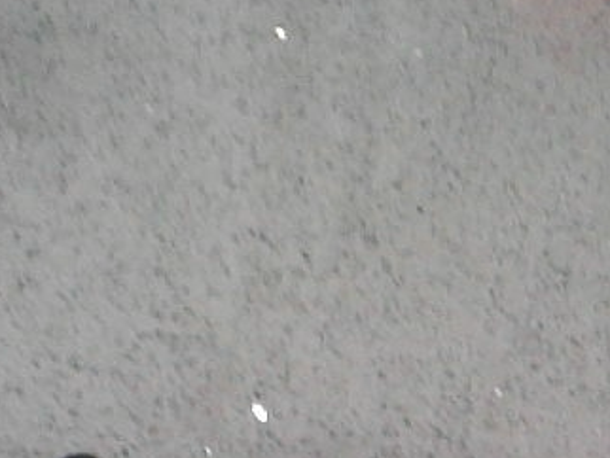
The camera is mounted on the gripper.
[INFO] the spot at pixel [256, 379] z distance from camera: 32.1 centimetres.
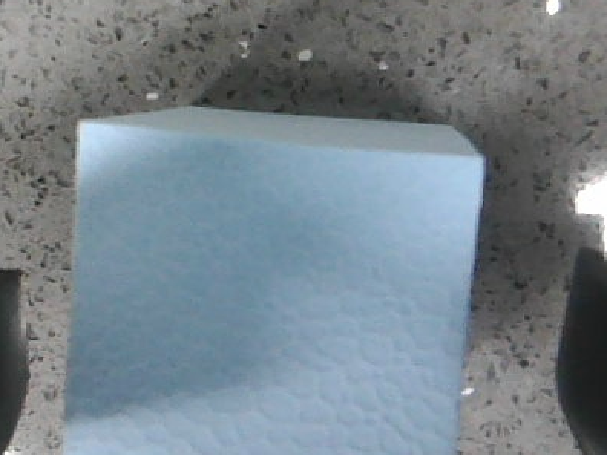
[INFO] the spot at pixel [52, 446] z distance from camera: 19.0 centimetres.
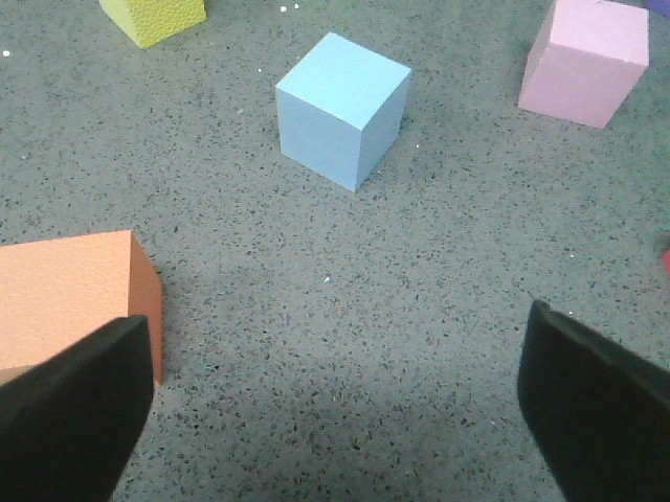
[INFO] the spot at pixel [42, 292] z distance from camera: 22.7 centimetres.
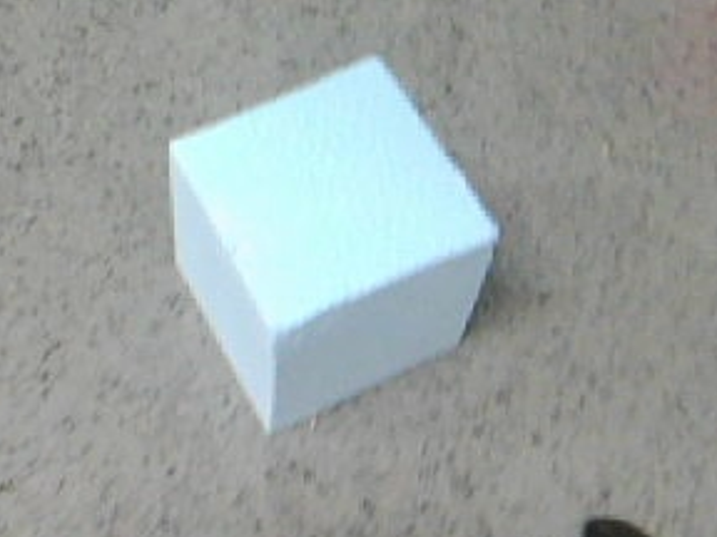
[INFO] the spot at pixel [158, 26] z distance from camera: 39.2 centimetres.
